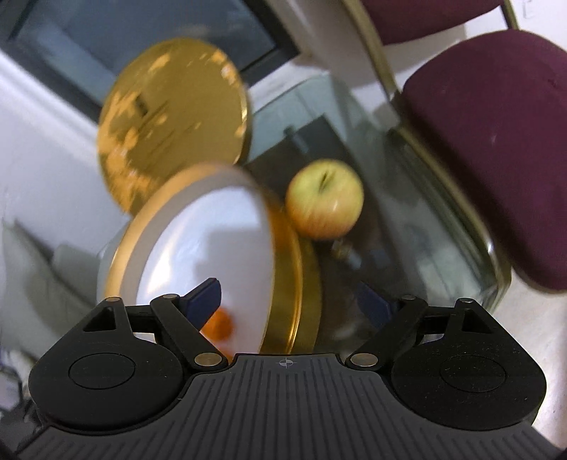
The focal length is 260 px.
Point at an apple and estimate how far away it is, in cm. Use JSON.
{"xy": [324, 198], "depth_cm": 24.8}
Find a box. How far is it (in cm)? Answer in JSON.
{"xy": [287, 268], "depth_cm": 22.9}
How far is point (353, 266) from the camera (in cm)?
30.9
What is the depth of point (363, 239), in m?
0.321
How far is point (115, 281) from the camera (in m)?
0.399
